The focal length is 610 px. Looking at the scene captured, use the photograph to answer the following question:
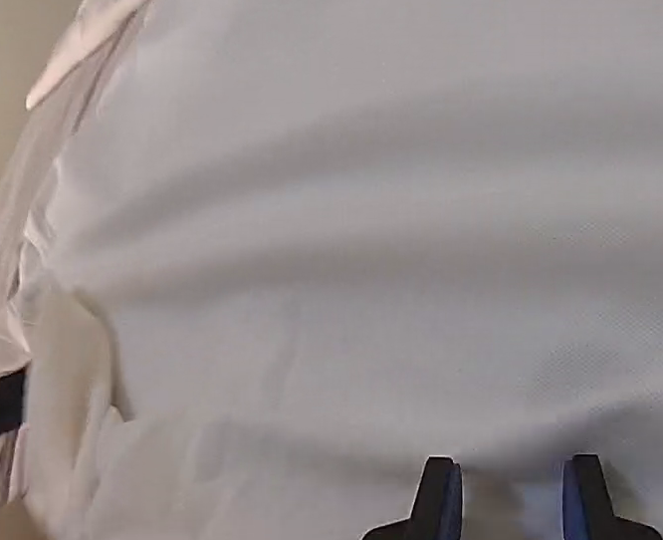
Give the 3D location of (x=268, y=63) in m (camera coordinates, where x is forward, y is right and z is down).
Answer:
(0.279, -0.034, -0.095)

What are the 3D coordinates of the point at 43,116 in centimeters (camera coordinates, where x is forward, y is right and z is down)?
(68.9, -36.6, -18.8)

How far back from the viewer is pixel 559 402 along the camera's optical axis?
0.122 meters

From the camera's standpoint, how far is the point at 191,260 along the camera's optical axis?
240mm

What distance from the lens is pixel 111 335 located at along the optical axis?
0.267 metres

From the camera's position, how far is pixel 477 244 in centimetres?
15.3

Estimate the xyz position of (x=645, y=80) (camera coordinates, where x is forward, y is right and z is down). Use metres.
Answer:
(0.136, 0.076, -0.050)

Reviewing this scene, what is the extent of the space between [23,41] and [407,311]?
7.106 ft

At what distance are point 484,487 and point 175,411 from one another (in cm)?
12.5

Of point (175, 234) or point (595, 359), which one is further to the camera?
point (175, 234)

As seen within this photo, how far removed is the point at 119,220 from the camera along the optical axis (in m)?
0.306

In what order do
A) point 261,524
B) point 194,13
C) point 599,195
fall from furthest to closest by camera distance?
point 194,13 → point 261,524 → point 599,195

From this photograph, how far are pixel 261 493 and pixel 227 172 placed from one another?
0.133m

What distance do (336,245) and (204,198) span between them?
0.296 ft

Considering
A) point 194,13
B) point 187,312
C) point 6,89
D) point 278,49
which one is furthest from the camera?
point 6,89

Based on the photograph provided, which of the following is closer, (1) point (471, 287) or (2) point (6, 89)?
(1) point (471, 287)

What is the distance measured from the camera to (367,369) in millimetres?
162

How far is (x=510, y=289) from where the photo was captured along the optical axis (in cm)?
14.3

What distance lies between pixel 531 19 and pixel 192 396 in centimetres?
16.6

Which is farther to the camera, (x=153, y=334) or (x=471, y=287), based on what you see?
(x=153, y=334)

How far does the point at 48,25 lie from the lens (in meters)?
1.898

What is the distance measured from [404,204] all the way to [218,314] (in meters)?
0.081

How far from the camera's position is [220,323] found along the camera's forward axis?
0.707 feet
